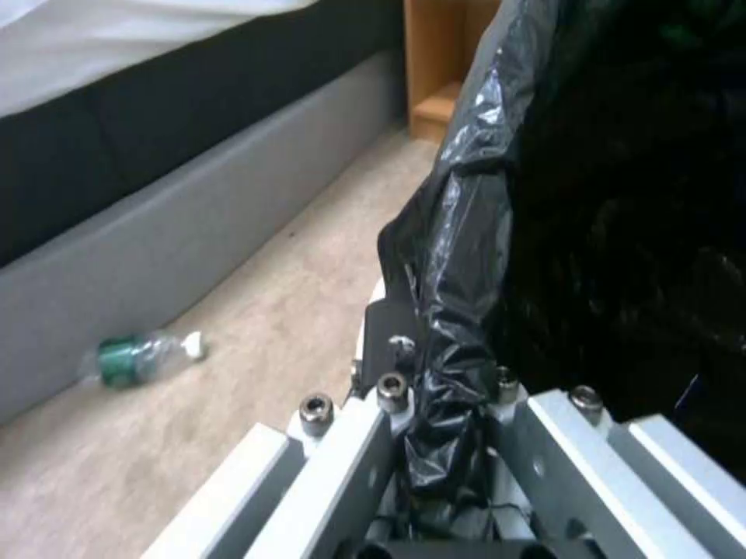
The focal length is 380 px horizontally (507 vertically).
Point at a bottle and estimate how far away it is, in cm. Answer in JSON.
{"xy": [136, 359], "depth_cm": 56.1}
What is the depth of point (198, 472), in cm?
47.7
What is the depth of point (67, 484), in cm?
49.1
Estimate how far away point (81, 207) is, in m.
0.530
